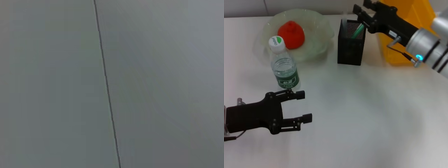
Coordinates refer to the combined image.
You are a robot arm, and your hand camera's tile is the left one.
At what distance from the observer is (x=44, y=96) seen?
0.700 meters

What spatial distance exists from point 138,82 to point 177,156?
0.436 feet

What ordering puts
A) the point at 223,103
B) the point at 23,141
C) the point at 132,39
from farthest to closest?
the point at 23,141 > the point at 132,39 > the point at 223,103

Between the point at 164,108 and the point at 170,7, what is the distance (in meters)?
0.155

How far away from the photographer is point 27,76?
2.424 ft

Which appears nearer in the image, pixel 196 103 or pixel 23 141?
pixel 196 103

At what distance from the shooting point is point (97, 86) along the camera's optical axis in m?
0.608

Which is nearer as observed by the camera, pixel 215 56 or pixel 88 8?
pixel 215 56

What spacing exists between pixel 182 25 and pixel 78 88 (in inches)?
9.21

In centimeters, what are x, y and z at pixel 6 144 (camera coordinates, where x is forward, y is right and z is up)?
(77.8, -24.0, -13.9)

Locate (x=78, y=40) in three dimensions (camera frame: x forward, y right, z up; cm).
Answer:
(64.3, -6.3, 8.2)

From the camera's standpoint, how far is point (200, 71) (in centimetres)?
48.4

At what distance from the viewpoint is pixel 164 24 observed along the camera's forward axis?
52.4 cm

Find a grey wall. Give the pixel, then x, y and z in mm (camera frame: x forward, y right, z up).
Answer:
(189, 99), at (492, 113, -23)

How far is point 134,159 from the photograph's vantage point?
54.9 cm

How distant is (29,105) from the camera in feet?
2.395

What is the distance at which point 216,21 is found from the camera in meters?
0.479

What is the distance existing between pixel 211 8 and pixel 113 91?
20.9 centimetres
